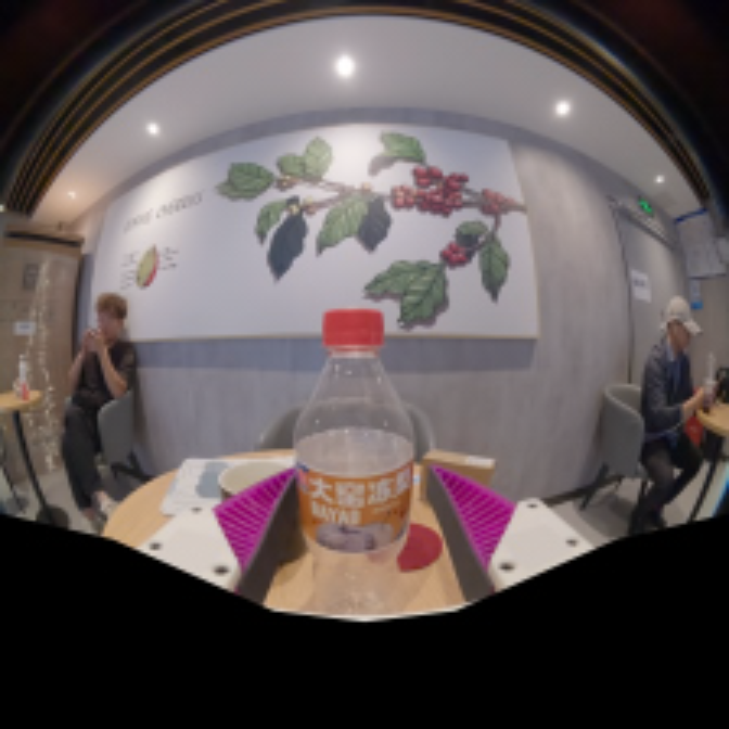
The photo places the surface at 541,327 at a depth of 126 centimeters.
The photo places the surface at 512,499 at a depth of 134 centimeters.
The Euclidean distance from the surface at 128,346 to the surface at 427,291 measures 174 centimeters.
The distance from the camera to the surface at 388,222 is 123 centimeters.
The surface at 128,346 lies at roughly 128 centimeters from the camera.
From the lens, the surface at 219,434 is about 136 centimeters away.
